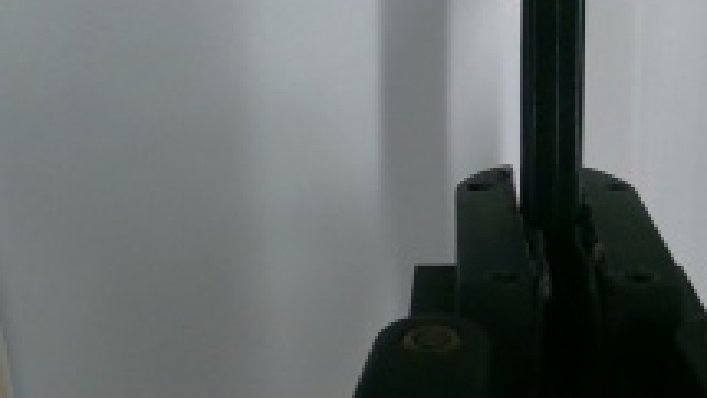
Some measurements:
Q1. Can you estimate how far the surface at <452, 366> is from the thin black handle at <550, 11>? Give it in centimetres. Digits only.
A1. 4.4

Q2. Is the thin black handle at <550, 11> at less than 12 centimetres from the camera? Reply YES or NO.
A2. YES.

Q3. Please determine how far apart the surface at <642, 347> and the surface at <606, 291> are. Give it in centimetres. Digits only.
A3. 0.7

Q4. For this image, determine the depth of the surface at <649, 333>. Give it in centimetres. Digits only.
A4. 7.2

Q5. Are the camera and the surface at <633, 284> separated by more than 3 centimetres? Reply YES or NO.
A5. YES.

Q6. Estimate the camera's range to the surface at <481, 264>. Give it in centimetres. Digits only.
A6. 8.1

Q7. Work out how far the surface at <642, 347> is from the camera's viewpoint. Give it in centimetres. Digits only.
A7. 7.3

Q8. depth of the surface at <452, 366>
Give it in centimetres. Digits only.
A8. 6.8

